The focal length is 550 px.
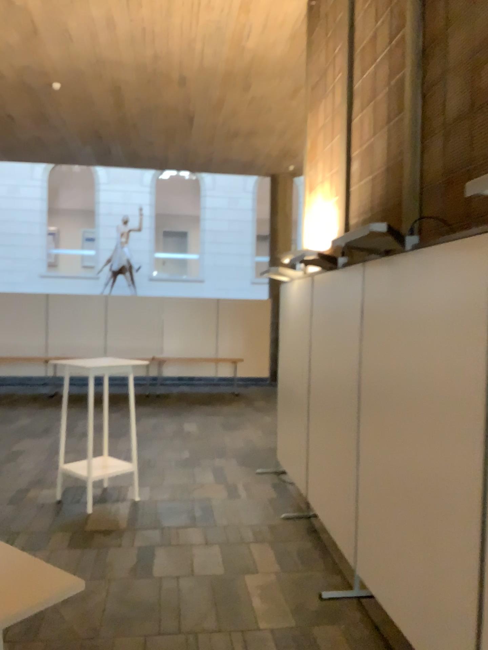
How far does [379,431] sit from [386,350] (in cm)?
44

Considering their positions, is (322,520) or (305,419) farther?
(305,419)

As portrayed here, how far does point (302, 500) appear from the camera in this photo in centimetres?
453

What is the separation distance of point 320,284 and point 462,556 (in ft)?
7.62

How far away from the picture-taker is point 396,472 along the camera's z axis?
2635mm

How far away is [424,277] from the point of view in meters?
2.44

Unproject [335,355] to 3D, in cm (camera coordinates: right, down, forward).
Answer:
(61, 25, 363)

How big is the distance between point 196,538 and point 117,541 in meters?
0.54

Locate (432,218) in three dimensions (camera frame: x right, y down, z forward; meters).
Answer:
(0.99, -0.52, 2.88)

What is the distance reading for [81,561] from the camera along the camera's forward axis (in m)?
3.49

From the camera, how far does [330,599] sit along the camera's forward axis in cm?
307

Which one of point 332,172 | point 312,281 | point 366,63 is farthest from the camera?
point 332,172

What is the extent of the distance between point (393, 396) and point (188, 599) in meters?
1.61

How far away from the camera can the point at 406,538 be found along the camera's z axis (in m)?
2.50

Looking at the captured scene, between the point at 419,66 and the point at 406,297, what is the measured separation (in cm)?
140

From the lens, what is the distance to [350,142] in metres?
4.13

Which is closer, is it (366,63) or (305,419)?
(366,63)

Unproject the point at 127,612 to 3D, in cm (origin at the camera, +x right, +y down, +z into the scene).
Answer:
(-62, 156, 290)

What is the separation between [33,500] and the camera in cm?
440

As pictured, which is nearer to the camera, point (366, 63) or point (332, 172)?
point (366, 63)

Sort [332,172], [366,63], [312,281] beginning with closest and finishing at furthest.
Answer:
[366,63] → [312,281] → [332,172]

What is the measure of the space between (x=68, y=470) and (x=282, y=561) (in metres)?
2.05

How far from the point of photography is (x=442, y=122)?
280cm
